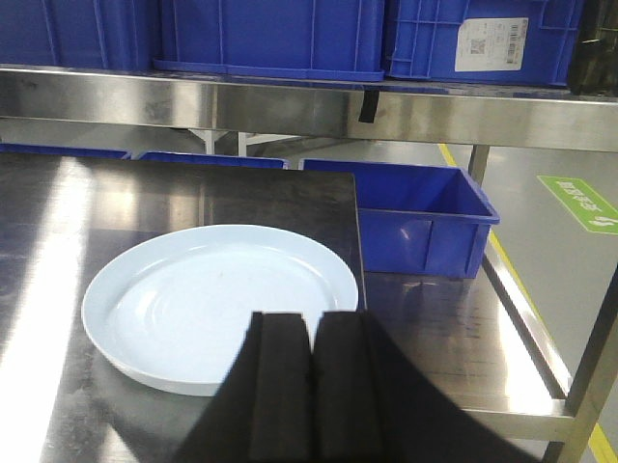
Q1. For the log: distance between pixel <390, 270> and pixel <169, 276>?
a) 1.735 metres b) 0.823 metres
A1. b

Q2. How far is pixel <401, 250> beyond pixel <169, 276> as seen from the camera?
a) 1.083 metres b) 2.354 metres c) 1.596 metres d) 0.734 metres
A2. d

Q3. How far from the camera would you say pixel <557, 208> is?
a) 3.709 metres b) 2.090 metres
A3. b

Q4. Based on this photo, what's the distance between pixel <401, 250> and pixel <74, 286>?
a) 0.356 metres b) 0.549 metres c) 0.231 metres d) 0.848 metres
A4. d

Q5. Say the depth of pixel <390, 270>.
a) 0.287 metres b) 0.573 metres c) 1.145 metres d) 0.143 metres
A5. c

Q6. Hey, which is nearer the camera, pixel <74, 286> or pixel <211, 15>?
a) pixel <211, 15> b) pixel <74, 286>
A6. b

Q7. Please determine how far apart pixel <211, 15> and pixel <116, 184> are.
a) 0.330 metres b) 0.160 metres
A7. a

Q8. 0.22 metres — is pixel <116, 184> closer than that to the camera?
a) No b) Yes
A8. a

